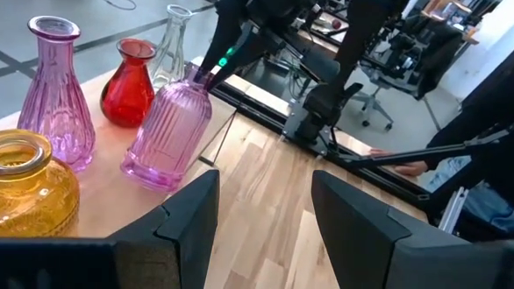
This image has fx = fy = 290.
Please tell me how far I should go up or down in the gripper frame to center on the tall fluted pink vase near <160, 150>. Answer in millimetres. 53 down
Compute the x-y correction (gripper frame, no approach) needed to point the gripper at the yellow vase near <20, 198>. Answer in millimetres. 131 left; 29 down
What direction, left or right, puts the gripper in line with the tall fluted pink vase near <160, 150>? left
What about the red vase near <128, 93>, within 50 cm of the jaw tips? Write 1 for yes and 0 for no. 1
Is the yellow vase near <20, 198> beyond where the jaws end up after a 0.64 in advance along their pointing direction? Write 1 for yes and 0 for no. 1
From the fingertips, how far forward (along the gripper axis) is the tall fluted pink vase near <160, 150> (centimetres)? 15.6
